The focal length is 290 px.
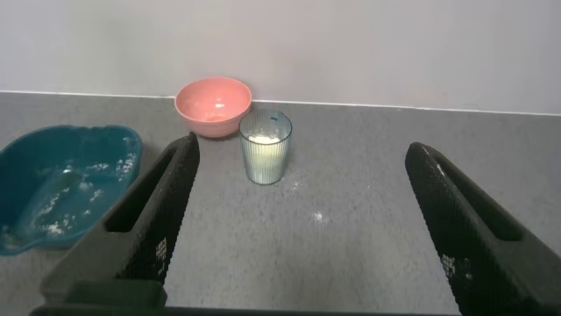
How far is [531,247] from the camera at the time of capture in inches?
2.87

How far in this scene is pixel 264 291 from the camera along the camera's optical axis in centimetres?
38.3

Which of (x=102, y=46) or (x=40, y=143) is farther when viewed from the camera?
(x=102, y=46)

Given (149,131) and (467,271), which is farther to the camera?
(149,131)

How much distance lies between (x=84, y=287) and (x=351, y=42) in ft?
1.987

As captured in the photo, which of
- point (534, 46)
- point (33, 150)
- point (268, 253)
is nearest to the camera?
point (268, 253)

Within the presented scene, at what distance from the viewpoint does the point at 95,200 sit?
1.525 feet

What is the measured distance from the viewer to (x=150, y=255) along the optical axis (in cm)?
7.9

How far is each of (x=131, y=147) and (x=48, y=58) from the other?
349mm

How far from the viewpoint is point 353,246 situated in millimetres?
432

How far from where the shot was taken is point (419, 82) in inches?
24.74

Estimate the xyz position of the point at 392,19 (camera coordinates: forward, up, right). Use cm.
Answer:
(54.0, 27.0, 21.8)

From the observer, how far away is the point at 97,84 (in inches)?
25.30

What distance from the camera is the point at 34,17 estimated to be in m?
0.548

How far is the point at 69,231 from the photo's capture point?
0.428 metres

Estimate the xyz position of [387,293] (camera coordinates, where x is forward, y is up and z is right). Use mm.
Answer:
(387, -181, 149)

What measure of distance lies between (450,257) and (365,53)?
571 millimetres

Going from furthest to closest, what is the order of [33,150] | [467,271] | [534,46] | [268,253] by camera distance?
[534,46] > [33,150] > [268,253] > [467,271]

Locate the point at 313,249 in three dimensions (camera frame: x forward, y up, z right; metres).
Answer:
(0.426, -0.133, 0.052)

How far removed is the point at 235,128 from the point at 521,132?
63.1 centimetres

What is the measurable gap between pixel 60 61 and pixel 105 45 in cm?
11.9

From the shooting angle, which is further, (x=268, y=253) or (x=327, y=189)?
(x=327, y=189)

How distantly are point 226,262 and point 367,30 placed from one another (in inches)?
19.50
